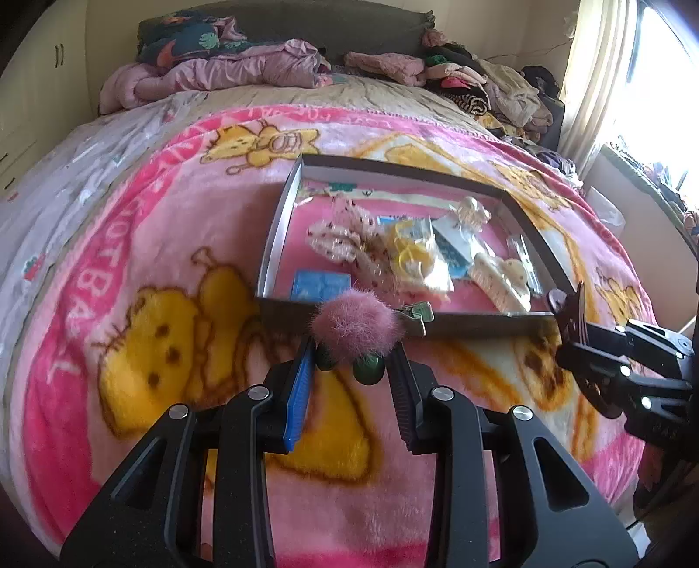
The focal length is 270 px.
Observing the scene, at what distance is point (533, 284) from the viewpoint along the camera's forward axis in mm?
234

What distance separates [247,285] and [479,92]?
1726 mm

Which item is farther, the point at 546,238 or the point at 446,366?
the point at 546,238

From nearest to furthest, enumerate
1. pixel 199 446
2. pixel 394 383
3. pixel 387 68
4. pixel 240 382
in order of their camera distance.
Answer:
pixel 199 446 → pixel 394 383 → pixel 240 382 → pixel 387 68

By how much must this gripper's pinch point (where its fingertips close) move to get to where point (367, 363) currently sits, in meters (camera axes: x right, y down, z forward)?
(0.008, 0.000, -0.025)

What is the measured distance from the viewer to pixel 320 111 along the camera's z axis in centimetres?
53.9

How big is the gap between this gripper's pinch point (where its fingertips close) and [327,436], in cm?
6.7

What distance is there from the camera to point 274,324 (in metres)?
0.18

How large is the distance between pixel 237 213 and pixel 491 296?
10.72 inches

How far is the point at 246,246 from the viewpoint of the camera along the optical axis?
23.7 cm

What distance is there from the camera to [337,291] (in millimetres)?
187

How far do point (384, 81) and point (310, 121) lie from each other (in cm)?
112.1

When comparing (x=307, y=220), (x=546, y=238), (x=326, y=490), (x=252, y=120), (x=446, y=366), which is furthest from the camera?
(x=252, y=120)

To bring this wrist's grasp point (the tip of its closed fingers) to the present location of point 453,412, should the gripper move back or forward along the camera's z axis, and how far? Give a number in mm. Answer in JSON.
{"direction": "back", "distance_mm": 62}

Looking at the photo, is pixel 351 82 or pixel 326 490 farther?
pixel 351 82

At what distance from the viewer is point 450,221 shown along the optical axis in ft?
0.96

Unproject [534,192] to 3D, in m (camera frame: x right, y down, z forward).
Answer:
(0.420, -0.197, 0.480)

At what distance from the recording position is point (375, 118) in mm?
584

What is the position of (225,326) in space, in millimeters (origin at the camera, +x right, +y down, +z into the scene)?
(-91, 35, 183)

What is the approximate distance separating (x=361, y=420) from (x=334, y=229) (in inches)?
5.52

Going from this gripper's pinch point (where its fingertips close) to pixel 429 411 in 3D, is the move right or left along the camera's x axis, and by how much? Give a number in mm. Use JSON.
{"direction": "right", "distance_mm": 25}

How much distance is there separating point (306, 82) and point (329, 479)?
1191 mm

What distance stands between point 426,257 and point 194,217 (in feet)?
0.79

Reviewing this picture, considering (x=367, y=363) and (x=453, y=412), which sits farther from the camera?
(x=367, y=363)

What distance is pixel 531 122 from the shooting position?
1.23 m

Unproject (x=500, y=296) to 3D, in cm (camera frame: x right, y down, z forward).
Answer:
(13.9, 1.6, 21.9)

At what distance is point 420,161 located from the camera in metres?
0.43
